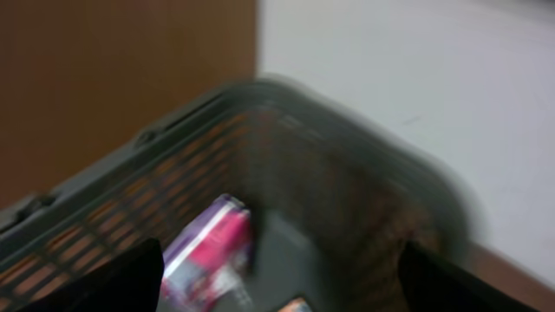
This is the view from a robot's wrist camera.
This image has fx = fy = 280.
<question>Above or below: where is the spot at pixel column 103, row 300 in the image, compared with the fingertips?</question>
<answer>The spot at pixel column 103, row 300 appears below the fingertips in the image.</answer>
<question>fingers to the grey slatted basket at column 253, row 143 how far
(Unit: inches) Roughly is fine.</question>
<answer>12 inches.</answer>
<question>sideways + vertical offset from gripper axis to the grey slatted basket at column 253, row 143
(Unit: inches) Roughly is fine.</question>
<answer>Left by 1 inch, then down by 3 inches.</answer>
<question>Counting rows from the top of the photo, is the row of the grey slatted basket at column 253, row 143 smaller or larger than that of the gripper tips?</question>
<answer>The row number is smaller for the grey slatted basket at column 253, row 143.</answer>
